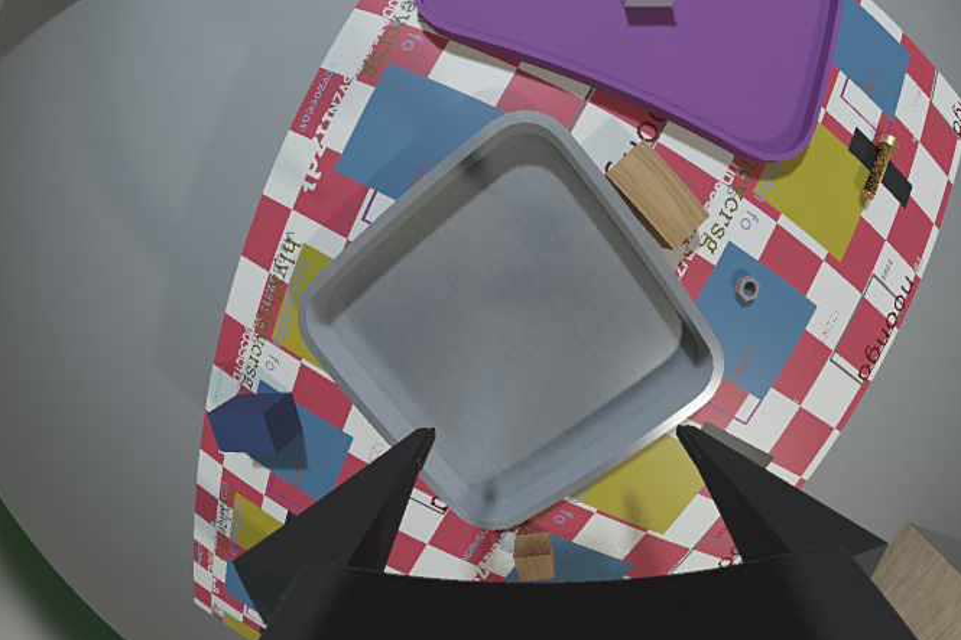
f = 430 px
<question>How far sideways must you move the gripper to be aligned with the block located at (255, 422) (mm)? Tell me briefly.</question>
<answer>Measured left/right from the fingertips, the block located at (255, 422) sits 225 mm left.</answer>
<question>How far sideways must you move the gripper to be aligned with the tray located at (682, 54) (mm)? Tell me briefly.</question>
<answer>Measured left/right from the fingertips, the tray located at (682, 54) sits 99 mm right.</answer>
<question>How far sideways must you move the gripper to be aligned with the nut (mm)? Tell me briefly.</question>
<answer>Measured left/right from the fingertips, the nut sits 155 mm right.</answer>
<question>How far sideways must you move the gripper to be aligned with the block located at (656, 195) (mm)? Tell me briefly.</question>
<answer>Measured left/right from the fingertips, the block located at (656, 195) sits 68 mm right.</answer>
